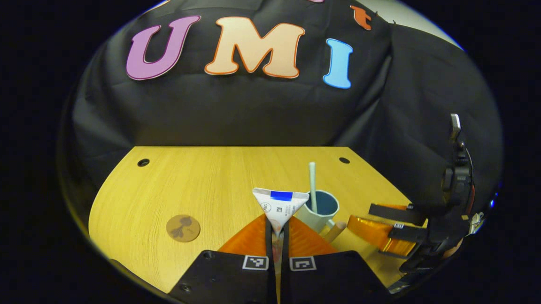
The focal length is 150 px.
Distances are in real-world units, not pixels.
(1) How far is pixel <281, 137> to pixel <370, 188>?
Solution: Roughly 45.8cm in a straight line.
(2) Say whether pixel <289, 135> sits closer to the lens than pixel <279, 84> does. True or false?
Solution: False
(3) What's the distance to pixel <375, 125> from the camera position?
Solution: The depth is 72.9cm.
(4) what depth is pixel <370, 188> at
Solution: That's 47.6cm.
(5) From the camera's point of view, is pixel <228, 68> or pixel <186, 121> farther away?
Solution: The more distant is pixel <186, 121>.
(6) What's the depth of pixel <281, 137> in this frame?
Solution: About 66.9cm from the camera.
